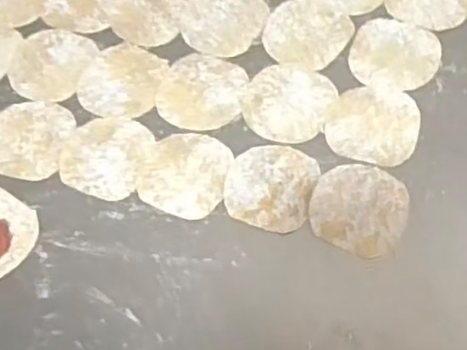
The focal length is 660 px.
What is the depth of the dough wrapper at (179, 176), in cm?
56.9
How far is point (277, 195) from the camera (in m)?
0.559
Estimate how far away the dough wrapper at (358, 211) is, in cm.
54.9
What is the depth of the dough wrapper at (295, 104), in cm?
59.7
